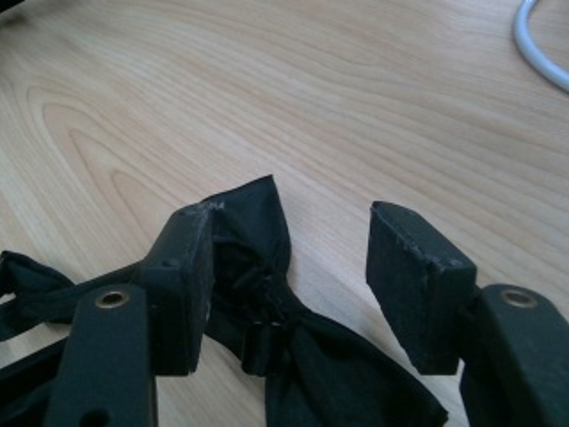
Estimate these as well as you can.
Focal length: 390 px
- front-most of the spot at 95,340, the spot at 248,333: The spot at 95,340
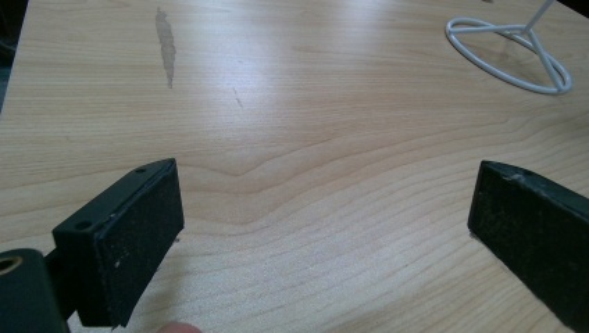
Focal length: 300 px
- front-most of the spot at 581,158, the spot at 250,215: The spot at 250,215
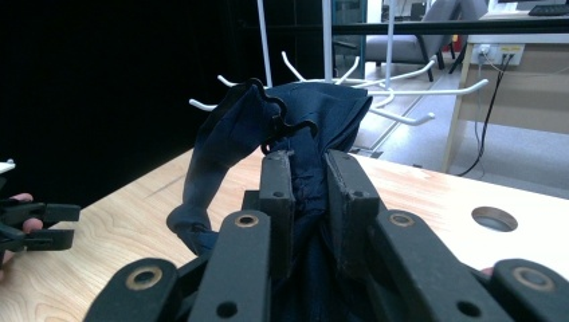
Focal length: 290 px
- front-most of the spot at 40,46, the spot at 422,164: The spot at 40,46
